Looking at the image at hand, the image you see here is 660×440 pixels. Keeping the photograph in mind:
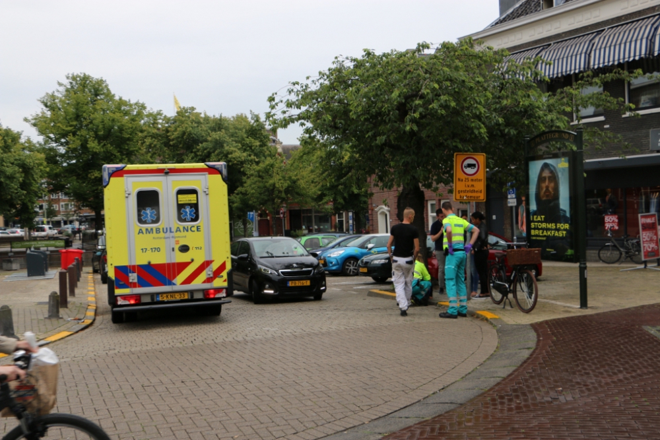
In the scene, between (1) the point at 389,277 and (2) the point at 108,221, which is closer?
(2) the point at 108,221

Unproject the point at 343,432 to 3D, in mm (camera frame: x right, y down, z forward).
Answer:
(103, 1622, 5039)

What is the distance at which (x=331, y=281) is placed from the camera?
20.0 metres

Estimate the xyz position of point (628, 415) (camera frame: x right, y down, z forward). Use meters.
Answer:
(2.28, 1.50, 5.05)

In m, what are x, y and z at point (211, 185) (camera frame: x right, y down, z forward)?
(-2.05, -0.60, 11.41)

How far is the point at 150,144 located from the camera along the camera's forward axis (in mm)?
52188

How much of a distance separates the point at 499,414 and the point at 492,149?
34.5 feet

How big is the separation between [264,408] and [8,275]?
22.7 meters

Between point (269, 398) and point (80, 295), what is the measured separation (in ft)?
42.2

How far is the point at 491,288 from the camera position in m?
11.8

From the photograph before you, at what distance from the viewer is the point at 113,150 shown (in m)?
39.5

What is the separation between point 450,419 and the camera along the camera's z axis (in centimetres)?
522

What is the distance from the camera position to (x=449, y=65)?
13477 mm

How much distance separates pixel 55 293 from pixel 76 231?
59.3 metres

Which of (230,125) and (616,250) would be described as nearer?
(616,250)

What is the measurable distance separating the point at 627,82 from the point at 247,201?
33097mm

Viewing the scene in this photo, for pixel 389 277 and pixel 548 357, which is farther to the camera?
pixel 389 277

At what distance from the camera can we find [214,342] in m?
9.35

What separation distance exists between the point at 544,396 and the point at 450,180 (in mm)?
9597

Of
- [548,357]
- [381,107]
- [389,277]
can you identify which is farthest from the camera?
[389,277]

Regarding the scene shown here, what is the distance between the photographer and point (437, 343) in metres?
8.56

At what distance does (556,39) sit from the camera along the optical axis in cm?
2412

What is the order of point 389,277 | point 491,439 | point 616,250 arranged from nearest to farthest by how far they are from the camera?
point 491,439
point 389,277
point 616,250
